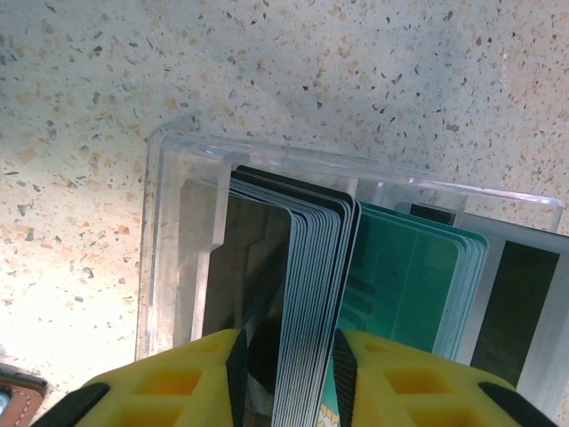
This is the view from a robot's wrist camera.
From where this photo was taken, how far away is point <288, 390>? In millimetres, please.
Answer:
93 mm
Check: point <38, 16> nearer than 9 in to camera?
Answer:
Yes
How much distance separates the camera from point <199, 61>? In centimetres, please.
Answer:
11.8 cm
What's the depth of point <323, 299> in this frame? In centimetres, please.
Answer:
9.0 cm
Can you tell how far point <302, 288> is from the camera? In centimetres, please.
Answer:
8.6 cm
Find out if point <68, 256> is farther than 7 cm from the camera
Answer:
Yes
